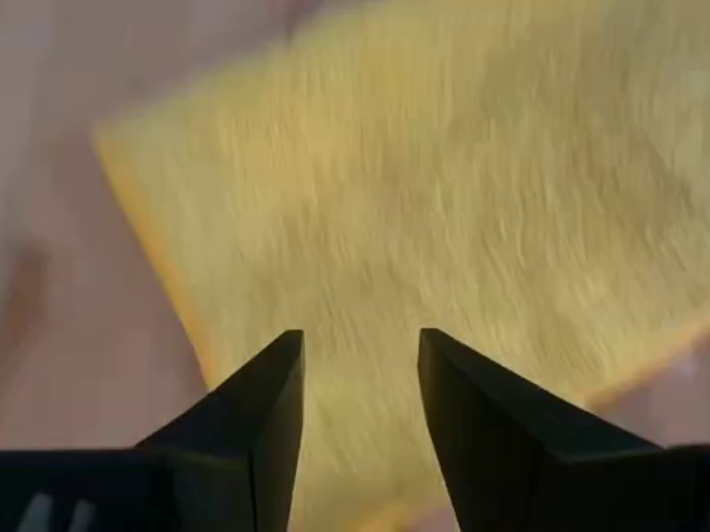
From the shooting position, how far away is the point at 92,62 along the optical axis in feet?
0.522

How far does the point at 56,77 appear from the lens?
0.157 meters

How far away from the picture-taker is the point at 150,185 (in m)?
0.154

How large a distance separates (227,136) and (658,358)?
0.158 metres

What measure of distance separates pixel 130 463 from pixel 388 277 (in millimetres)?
127

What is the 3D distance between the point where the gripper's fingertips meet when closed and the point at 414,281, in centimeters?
5.3

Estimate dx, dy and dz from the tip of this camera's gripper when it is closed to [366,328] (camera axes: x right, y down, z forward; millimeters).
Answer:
(2, 1, 44)

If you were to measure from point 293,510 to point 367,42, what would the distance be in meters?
0.157

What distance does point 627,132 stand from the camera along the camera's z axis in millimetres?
175

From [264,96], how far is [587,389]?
14.3cm

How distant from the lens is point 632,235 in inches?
6.62

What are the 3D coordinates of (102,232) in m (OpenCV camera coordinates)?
(-0.082, -0.011, 0.149)

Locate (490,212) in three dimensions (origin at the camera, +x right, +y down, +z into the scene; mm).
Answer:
(44, -18, 164)

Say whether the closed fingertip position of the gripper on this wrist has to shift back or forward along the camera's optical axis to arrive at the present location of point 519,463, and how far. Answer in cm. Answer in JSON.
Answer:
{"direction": "back", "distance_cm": 4.5}

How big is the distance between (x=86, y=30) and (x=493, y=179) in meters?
0.151

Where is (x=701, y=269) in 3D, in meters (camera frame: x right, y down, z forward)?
(0.114, 0.001, 0.168)

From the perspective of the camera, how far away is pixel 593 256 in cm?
16.5

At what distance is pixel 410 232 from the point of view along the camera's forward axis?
0.160 metres

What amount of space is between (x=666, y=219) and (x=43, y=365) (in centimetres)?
20.9

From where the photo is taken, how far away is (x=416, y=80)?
17.1 cm

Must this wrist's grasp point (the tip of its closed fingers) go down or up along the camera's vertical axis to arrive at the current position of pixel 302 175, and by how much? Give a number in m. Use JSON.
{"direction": "up", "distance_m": 0.049}

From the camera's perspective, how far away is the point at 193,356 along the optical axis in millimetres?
146
